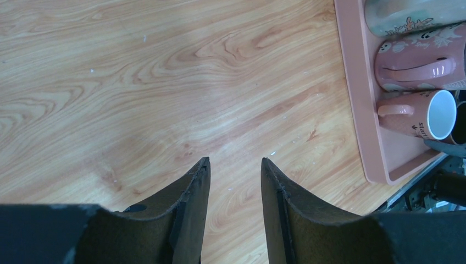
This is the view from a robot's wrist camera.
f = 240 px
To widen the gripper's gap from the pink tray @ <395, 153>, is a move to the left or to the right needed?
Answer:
left
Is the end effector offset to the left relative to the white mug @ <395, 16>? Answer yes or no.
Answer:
Yes.
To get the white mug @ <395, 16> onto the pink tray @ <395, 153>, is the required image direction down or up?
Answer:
down
